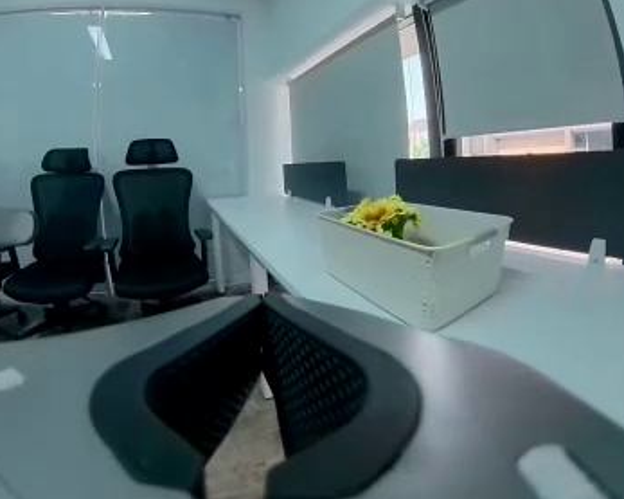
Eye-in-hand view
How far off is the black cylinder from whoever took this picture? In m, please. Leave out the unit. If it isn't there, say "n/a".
n/a
